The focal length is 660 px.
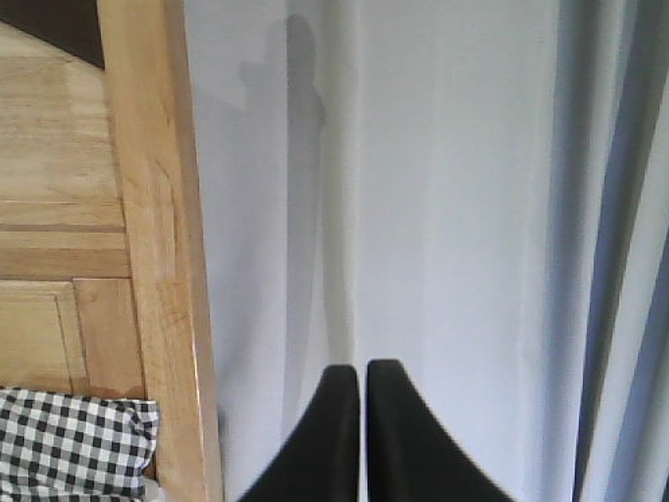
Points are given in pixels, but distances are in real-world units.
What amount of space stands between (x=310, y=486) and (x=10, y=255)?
715mm

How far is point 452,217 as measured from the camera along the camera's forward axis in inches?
30.22

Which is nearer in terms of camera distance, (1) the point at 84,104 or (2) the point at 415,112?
(1) the point at 84,104

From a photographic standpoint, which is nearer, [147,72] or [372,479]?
[372,479]

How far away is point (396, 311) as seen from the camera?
787 millimetres

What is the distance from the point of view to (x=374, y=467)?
0.333ft

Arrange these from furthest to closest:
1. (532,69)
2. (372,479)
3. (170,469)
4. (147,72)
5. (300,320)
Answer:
(300,320) > (170,469) > (532,69) > (147,72) > (372,479)

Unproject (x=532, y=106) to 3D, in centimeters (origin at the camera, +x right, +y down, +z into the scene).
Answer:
(21.5, -15.7, 72.1)

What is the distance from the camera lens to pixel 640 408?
0.975 meters

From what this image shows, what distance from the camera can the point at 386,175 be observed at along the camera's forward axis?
2.412 ft

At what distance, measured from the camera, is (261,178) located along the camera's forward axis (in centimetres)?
80.6

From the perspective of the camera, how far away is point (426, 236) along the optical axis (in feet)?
2.547

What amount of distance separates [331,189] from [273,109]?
12.0 centimetres

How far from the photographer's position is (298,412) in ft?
2.848

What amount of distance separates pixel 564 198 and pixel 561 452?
380 millimetres

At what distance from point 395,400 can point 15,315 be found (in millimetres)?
727

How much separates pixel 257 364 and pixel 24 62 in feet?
1.412

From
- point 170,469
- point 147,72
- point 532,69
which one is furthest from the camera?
point 170,469

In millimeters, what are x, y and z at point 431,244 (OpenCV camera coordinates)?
(114, -8, 779)

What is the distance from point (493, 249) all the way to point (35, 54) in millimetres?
516

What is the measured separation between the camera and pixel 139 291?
0.704 m

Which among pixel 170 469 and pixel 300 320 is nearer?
pixel 170 469

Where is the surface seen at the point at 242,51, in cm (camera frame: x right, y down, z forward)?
(-10.3, -22.5, 75.8)
